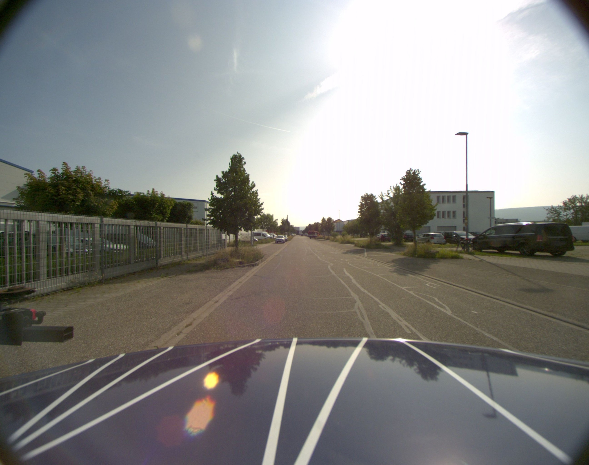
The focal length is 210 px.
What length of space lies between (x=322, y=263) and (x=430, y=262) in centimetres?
574

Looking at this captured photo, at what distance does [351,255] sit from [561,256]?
1136cm

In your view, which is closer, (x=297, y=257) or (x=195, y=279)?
(x=195, y=279)

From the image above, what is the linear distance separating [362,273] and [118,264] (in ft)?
30.1

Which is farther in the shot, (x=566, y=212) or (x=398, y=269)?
(x=566, y=212)

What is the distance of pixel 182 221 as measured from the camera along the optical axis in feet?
45.4

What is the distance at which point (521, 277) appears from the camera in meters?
7.09

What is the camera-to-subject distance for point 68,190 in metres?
6.91

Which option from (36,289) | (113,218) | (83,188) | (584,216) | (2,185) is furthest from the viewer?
(584,216)

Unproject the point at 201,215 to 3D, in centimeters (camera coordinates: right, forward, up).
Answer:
(-1631, 3567, 339)

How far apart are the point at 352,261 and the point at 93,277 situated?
11450mm

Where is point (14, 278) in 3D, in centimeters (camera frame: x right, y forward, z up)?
(-720, 530, -112)

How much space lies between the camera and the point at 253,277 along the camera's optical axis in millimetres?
8403

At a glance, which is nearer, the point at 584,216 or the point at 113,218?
the point at 113,218

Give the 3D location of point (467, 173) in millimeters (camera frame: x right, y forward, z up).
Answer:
(11480, 13799, 4096)

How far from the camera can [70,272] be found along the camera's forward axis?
5.81m

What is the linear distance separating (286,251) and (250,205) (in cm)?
1070

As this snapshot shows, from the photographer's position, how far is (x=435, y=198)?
4127 cm

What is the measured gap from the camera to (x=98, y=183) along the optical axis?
7.71m

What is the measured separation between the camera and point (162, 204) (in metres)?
11.2

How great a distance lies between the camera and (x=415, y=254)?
42.6ft

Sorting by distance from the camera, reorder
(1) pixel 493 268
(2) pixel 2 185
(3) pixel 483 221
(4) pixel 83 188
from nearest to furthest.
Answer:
(4) pixel 83 188 → (1) pixel 493 268 → (2) pixel 2 185 → (3) pixel 483 221

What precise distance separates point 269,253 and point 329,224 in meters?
38.3
